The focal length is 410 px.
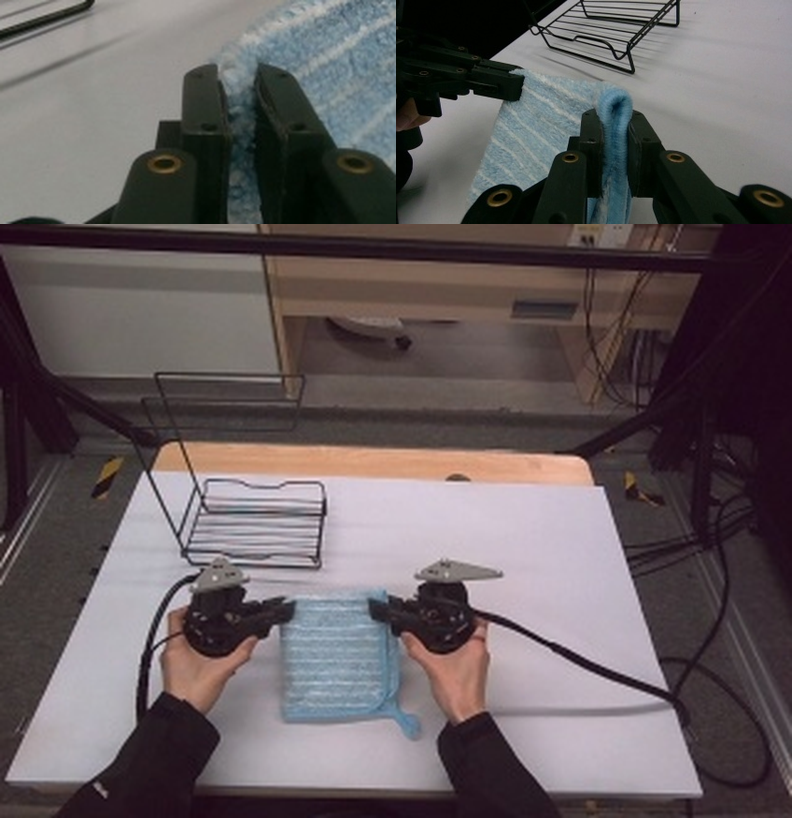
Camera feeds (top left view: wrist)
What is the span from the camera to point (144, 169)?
0.070 metres

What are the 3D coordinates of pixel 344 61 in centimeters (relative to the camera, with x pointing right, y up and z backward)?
(4.4, 1.5, -12.3)

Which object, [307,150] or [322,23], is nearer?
[307,150]

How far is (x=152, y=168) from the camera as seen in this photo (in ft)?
0.229

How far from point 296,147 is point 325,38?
0.055m

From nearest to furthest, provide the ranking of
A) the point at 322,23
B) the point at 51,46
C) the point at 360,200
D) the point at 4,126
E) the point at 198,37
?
the point at 360,200 → the point at 322,23 → the point at 4,126 → the point at 51,46 → the point at 198,37

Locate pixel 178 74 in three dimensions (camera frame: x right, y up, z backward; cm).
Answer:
(-1.0, 1.9, -20.7)

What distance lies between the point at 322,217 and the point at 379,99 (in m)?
0.073

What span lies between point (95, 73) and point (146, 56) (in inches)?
1.10

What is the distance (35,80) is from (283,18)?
0.416 feet

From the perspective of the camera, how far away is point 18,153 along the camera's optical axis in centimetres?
17.0

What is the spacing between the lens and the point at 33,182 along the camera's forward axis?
165 millimetres

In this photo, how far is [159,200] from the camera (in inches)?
2.47

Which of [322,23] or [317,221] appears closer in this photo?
[317,221]

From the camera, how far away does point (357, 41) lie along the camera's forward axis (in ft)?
0.408

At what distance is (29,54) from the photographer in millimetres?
195

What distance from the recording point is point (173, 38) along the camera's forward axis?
219mm

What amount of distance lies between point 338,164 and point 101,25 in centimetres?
17.0

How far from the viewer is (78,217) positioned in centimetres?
16.2

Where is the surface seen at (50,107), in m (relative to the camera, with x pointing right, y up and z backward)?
(-0.066, 0.002, -0.183)

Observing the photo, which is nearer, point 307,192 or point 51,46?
point 307,192

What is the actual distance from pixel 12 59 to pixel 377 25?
15.8 cm

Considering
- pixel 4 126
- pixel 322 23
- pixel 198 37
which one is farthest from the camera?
pixel 198 37
